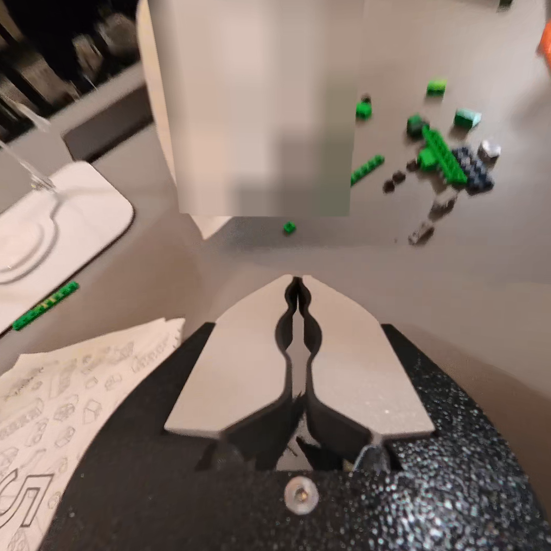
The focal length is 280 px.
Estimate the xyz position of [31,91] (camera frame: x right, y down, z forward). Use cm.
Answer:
(-114.6, -85.7, 153.6)

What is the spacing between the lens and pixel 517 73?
261 millimetres

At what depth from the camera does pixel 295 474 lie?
49 mm

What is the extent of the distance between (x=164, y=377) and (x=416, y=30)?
0.445m

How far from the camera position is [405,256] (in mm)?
202

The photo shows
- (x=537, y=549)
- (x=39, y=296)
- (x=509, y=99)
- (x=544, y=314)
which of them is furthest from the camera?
(x=39, y=296)

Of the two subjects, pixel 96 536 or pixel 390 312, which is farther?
pixel 390 312

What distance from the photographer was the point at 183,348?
3.40 inches

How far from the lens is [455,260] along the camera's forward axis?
190mm

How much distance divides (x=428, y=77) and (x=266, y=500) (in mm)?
376

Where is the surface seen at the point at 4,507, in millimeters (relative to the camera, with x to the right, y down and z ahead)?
(-147, 128, 156)

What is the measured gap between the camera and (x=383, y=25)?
36.1cm

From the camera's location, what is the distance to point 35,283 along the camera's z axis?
295mm

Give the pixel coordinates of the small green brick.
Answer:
[289, 228]

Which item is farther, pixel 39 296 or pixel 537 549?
pixel 39 296

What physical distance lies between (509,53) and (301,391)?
1.220ft

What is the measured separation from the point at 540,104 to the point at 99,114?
0.522 m

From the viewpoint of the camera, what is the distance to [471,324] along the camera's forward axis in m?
0.166
